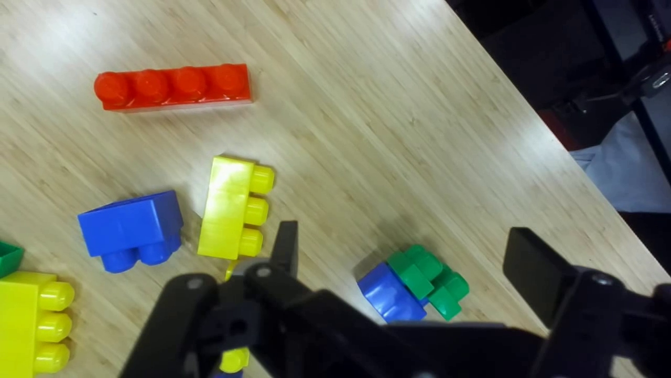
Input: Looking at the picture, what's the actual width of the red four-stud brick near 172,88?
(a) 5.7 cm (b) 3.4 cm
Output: b
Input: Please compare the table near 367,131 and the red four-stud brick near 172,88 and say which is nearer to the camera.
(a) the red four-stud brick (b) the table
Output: a
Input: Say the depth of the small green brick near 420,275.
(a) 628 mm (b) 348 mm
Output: b
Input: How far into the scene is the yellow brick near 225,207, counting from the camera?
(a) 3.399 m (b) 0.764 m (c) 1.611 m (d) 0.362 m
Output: d
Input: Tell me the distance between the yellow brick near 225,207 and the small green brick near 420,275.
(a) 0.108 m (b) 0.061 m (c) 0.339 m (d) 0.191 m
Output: d
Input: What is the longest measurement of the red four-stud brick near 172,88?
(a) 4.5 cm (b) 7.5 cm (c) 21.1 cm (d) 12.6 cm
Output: d
